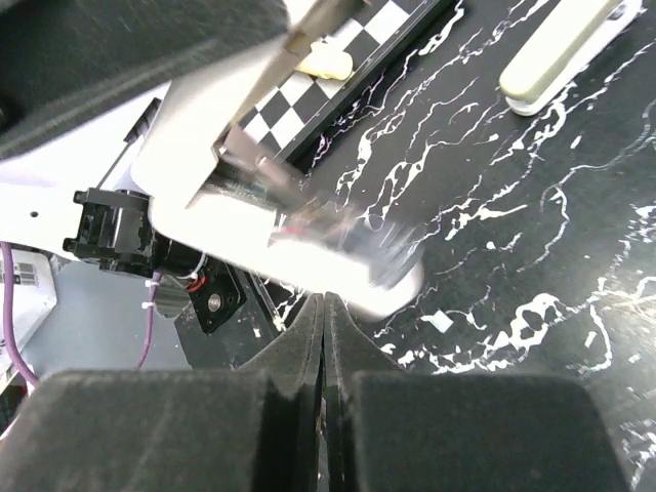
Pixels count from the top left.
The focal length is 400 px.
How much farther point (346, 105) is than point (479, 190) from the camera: 9.1 centimeters.
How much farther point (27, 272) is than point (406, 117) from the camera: 32.1 centimeters.
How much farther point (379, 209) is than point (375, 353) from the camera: 28.2 centimeters.
